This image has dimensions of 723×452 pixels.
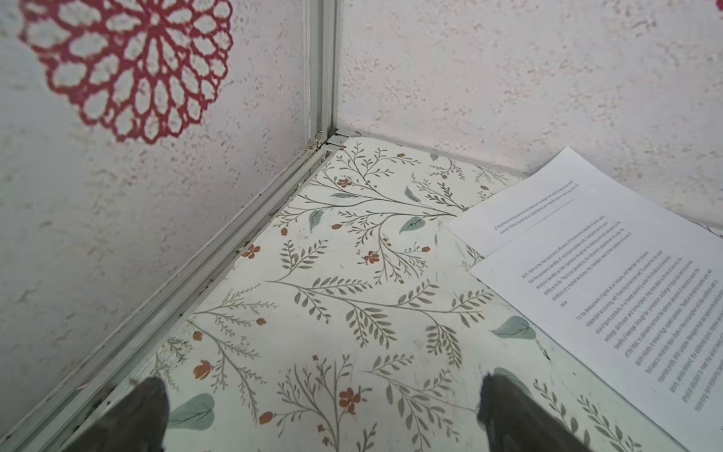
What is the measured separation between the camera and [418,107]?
1.480ft

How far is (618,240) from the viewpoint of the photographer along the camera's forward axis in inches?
13.24

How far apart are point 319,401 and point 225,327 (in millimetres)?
84

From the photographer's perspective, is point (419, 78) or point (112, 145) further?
point (419, 78)

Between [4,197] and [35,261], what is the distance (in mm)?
47

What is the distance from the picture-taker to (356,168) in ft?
1.297

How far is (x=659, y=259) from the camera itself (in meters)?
0.323

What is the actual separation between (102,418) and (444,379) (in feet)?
0.652

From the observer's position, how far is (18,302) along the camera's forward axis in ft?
0.660

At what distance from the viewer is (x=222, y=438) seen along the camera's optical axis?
191 millimetres

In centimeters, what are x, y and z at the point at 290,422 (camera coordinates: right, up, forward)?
(-4.3, -10.8, 20.1)

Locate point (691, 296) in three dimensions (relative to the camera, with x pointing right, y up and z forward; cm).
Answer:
(26.1, -5.1, 29.5)

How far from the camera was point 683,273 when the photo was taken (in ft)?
1.028

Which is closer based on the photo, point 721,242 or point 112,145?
point 112,145

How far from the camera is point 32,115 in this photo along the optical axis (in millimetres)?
179

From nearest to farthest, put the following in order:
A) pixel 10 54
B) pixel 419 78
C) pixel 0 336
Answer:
1. pixel 10 54
2. pixel 0 336
3. pixel 419 78

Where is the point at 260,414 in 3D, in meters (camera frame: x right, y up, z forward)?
(-0.062, -0.106, 0.201)

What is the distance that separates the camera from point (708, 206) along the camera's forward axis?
1.297 ft

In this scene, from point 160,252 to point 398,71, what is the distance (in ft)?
1.139

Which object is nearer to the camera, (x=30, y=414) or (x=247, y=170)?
(x=30, y=414)

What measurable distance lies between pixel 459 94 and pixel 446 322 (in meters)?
0.284

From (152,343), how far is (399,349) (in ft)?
0.566

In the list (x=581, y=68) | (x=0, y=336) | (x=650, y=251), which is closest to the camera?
(x=0, y=336)
